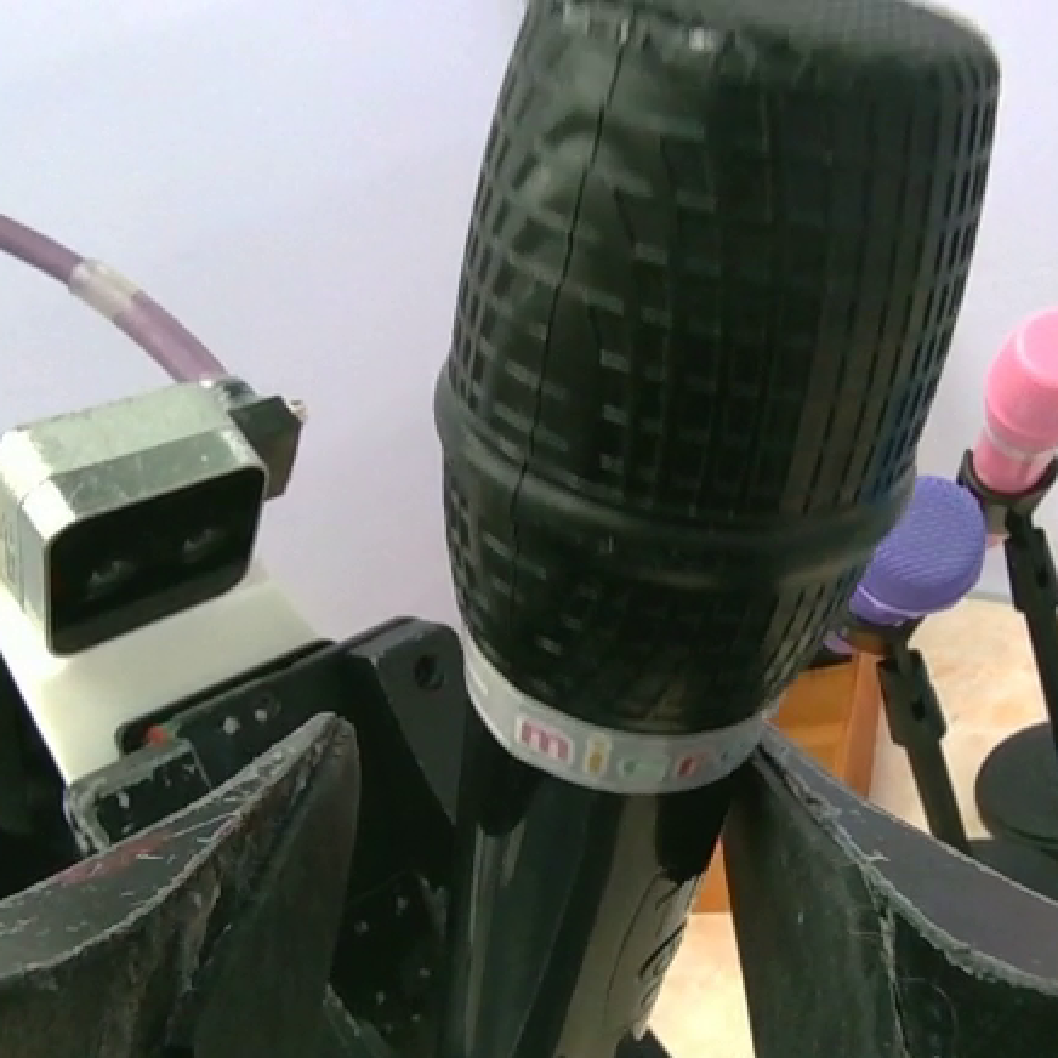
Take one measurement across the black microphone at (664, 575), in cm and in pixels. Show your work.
Physical span: about 3.7 cm
Endpoints: (450, 532), (840, 611)
Span in the image = sqrt((840 - 450)^2 + (611 - 532)^2) = 398 px
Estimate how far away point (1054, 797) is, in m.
0.570
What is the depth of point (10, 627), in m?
0.197
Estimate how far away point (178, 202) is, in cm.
70.8
